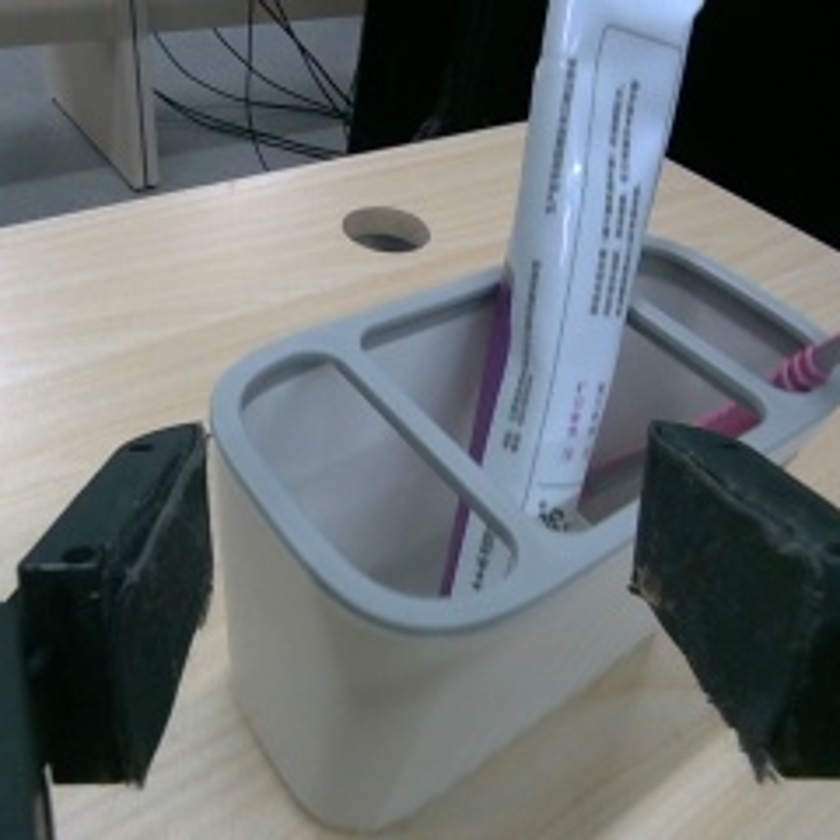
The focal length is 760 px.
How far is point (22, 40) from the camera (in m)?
1.339
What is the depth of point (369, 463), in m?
0.185
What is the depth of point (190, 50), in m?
1.952
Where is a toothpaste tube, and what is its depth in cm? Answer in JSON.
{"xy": [607, 78], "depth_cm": 16.8}
